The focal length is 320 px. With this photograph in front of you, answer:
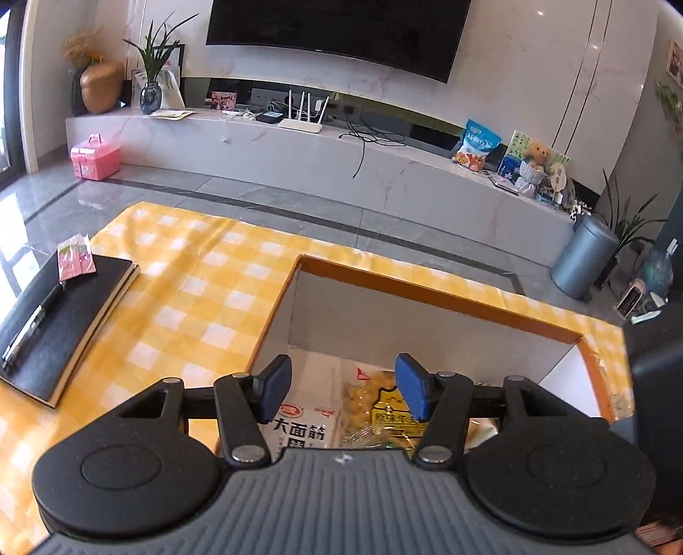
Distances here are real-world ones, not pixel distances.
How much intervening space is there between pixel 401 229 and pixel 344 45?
2.979 feet

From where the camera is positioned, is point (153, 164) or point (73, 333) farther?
point (153, 164)

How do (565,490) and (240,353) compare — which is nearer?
(565,490)

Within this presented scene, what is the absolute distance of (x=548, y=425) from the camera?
0.060m

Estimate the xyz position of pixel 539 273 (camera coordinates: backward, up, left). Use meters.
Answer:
(-1.411, 0.059, -1.014)

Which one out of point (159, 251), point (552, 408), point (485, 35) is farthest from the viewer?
point (485, 35)

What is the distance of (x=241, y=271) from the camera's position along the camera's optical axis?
0.387 metres

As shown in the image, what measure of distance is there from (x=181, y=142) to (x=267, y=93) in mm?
501

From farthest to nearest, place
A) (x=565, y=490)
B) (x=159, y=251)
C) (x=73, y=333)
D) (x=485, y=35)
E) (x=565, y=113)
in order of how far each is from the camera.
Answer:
(x=565, y=113)
(x=485, y=35)
(x=159, y=251)
(x=73, y=333)
(x=565, y=490)

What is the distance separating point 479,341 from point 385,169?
1209 mm

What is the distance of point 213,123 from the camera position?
1280 millimetres

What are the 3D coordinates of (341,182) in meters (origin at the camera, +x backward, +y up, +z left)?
(-1.407, 0.472, 0.001)

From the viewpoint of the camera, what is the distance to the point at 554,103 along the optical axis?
3.825 feet

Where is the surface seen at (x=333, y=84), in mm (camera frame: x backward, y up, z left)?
(-1341, 983, 41)

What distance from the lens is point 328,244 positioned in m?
0.472

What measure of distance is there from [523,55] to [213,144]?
5.241 ft

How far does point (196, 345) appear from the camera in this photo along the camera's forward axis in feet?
0.956

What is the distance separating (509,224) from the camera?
4.580ft

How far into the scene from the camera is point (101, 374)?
235mm

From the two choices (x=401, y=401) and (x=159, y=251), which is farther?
(x=159, y=251)

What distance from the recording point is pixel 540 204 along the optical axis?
1.346 m

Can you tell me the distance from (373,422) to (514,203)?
1.439m

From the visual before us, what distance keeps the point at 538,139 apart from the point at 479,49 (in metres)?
0.569
